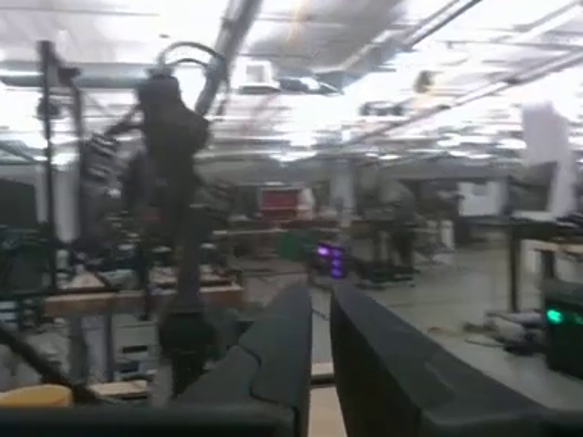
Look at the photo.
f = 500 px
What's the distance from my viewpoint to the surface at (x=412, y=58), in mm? 4631 mm
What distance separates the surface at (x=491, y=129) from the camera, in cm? 470.8 cm
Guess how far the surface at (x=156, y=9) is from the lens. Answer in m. 3.623 m
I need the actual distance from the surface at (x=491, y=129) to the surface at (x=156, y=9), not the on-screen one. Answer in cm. 311.9 cm
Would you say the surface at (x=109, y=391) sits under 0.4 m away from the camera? no
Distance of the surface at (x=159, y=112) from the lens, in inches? 23.9 in
